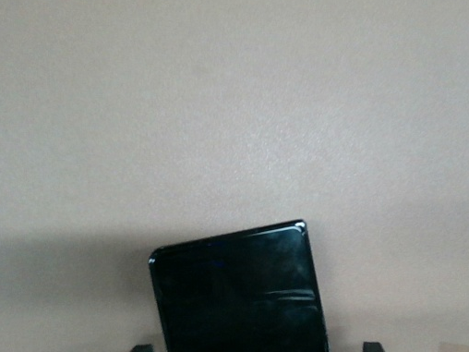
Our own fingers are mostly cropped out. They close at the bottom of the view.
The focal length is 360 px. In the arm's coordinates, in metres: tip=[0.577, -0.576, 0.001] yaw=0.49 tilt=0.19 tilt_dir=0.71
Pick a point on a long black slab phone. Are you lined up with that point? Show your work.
Long black slab phone: at (246, 332)
Spot straight below the gripper: (260, 350)
Offset right in the picture ≈ -0.006 m
Offset up in the picture ≈ 0.014 m
Picture right, in the arm's axes = (cos(yaw), sin(yaw)) = (cos(0.49), sin(0.49)) = (0.882, 0.471)
Picture up, in the arm's axes = (-sin(yaw), cos(yaw)) = (-0.471, 0.882)
Move = offset right * picture right + offset up * picture up = -0.006 * (0.882, 0.471) + 0.014 * (-0.471, 0.882) = (-0.012, 0.010) m
New position = tip + move = (0.577, -0.576) + (-0.012, 0.010) = (0.565, -0.566) m
Length of the move = sqrt((-0.012)^2 + 0.010^2) = 0.016 m
Lined up (within 0.02 m)? 0.016 < 0.02, so yes
